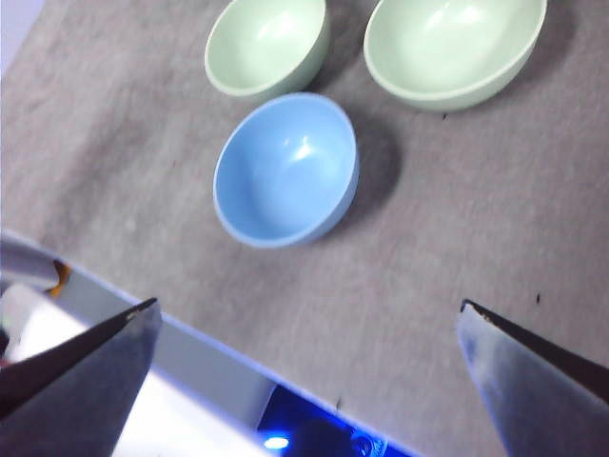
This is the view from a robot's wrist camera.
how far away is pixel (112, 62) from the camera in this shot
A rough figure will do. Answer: 25 inches
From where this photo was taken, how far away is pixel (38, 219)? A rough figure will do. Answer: 23 inches
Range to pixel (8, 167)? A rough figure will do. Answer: 26 inches
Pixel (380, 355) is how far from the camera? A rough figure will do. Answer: 13 inches
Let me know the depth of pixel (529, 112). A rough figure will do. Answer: 13 inches
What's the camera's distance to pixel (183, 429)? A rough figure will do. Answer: 15 inches
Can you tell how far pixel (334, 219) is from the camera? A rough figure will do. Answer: 14 inches
